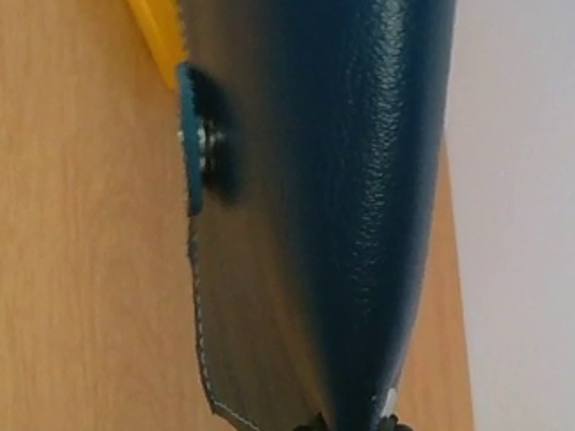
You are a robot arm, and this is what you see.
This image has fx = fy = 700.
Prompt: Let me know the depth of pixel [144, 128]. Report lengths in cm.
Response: ~44.7 cm.

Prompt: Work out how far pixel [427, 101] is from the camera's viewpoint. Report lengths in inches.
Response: ~2.9 in.

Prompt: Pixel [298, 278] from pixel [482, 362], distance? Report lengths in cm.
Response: ~61.0 cm.

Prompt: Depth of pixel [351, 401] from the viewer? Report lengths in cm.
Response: ~8.1 cm.

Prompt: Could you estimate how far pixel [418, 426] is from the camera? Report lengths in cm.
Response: ~59.2 cm.

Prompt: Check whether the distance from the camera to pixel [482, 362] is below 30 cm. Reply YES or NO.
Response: NO.

